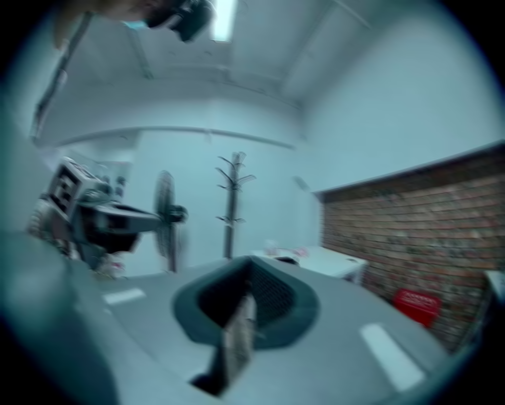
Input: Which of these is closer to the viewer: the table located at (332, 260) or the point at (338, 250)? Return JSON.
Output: {"value": "table located at (332, 260)"}
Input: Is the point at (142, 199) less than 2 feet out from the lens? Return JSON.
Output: {"value": false}
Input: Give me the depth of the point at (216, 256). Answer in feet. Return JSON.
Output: {"value_ft": 4.1}
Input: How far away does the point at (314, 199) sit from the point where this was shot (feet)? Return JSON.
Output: {"value_ft": 4.6}
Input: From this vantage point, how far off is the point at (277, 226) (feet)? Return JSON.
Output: {"value_ft": 4.7}
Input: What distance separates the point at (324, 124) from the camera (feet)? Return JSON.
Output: {"value_ft": 3.8}
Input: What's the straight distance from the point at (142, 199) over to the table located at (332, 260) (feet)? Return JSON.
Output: {"value_ft": 6.6}
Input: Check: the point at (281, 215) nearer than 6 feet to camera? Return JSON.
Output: {"value": true}
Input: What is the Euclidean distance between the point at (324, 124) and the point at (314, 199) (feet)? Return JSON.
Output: {"value_ft": 3.1}
